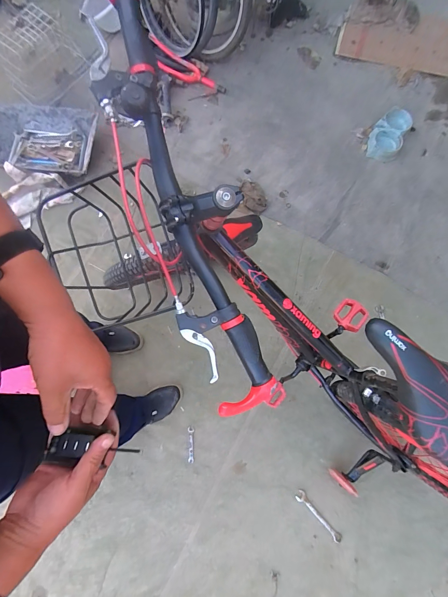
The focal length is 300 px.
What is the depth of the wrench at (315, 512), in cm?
99.1
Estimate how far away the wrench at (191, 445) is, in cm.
105.4
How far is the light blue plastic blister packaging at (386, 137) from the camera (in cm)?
126.1
